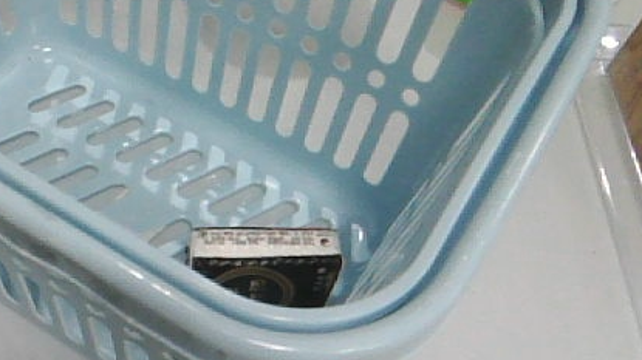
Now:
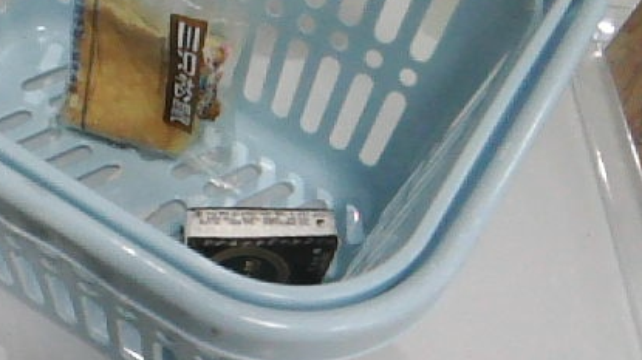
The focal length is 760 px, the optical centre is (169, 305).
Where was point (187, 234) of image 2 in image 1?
[193, 254]
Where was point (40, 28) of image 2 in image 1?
[46, 50]
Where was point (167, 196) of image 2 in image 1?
[173, 216]
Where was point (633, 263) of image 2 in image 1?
[640, 279]
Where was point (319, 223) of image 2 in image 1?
[323, 242]
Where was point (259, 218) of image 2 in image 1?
[263, 238]
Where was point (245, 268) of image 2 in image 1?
[250, 287]
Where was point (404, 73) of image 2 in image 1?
[407, 93]
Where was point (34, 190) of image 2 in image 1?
[42, 215]
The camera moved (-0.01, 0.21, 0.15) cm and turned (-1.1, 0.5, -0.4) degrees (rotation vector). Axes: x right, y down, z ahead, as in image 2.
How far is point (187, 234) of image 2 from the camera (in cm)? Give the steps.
Match in image 1: (193, 254)
Lens distortion: small
Corrected for the turn = (193, 254) rotated by (1.1, -0.5, 0.4) degrees = (187, 239)
Disparity in y = 239 - 234 = 5 px, too small to triangulate
Depth by eye ≈ 35.7 cm
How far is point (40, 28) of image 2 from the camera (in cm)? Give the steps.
Match in image 1: (46, 50)
Lens distortion: small
Corrected for the turn = (46, 50) rotated by (1.1, -0.5, 0.4) degrees = (40, 32)
Disparity in y = 32 - 28 = 4 px, too small to triangulate
Depth by eye ≈ 48.2 cm
